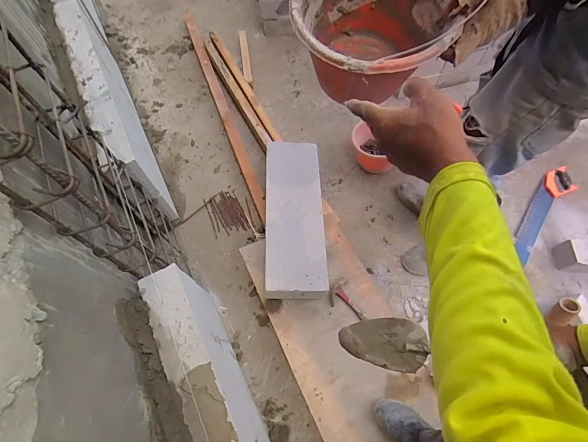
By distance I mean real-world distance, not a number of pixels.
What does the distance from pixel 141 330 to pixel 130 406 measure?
189 mm

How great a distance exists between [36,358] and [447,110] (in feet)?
1.836

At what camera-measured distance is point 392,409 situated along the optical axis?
930 millimetres

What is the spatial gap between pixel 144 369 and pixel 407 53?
787 millimetres

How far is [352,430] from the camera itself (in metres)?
0.943

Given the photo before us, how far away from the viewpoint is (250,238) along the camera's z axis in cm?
127.7

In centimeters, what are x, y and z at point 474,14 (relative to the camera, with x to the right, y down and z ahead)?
(23.8, -27.2, 41.5)

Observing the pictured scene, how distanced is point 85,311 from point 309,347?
2.189 ft

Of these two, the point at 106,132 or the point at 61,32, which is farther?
the point at 61,32

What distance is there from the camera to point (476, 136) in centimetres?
67.4

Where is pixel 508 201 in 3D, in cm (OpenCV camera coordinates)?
(94.4, -8.6, 138.1)

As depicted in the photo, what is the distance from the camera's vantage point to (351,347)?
1.573 feet

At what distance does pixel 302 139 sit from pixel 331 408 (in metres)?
1.151

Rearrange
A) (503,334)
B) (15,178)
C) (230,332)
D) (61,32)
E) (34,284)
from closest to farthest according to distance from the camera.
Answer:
(503,334) < (34,284) < (15,178) < (230,332) < (61,32)

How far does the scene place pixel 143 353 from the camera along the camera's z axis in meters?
0.719

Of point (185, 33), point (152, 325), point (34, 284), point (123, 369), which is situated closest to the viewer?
point (34, 284)

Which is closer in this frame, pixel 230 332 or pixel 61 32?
pixel 230 332

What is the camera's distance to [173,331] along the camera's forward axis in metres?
0.744

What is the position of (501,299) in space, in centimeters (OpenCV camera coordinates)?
(13.6, 5.2, 20.6)

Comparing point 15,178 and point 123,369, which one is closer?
point 15,178

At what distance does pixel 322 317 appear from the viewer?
1067mm

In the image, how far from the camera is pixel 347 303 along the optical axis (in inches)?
42.60

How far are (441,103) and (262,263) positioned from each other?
0.884 meters
